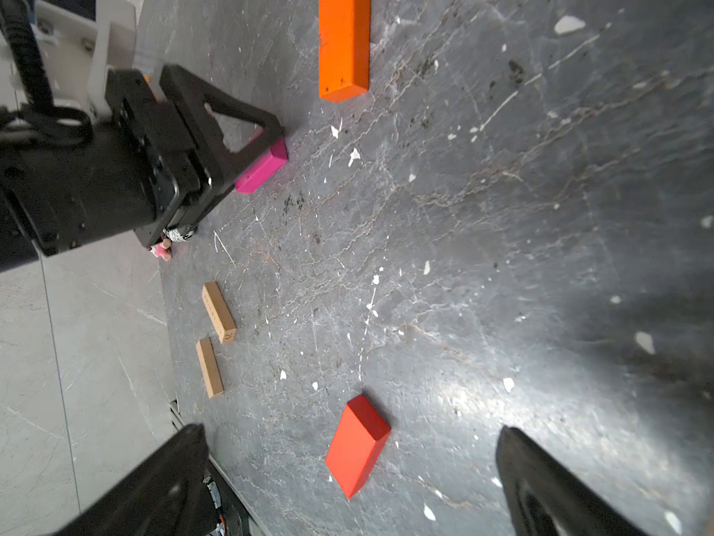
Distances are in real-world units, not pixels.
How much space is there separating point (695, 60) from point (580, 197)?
4.2 cm

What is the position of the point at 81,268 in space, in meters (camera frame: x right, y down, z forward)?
(-0.549, 0.001, 0.594)

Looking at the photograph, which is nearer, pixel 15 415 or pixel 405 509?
pixel 405 509

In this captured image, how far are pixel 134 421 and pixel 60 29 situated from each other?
72.6 cm

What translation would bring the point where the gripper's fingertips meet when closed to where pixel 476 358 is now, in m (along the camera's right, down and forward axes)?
(0.057, -0.010, 0.049)

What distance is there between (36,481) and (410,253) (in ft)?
2.713

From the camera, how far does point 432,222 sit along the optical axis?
6.03 inches

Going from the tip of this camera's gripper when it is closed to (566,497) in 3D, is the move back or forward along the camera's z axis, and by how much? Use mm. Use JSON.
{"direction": "back", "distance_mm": 29}

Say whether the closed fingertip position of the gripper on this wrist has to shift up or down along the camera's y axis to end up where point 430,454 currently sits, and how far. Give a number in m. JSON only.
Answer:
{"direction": "down", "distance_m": 0.047}

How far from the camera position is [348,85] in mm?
167

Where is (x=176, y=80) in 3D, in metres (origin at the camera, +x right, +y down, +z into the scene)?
(-0.101, -0.099, 0.168)

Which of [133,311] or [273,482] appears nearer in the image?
[273,482]

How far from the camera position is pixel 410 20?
14.9 centimetres

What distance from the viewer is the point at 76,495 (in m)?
0.590

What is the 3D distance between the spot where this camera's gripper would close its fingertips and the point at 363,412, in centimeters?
10.6

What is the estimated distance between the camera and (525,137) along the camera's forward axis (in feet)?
0.390

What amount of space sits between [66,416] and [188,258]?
432mm

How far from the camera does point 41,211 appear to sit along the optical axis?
13.6 centimetres

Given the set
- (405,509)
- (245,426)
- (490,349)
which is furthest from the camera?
(245,426)

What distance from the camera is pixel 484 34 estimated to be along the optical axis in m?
0.125

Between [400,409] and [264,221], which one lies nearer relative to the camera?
[400,409]

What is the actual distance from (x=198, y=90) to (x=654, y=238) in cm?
22.0

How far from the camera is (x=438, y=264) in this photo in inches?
6.03

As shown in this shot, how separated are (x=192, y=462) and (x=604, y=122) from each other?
16.5 cm

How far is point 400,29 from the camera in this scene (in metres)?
0.154

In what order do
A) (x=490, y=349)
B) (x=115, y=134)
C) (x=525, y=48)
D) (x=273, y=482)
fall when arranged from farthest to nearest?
(x=273, y=482) > (x=115, y=134) > (x=490, y=349) > (x=525, y=48)

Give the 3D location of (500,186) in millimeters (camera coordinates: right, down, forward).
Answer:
(61, -32, 128)
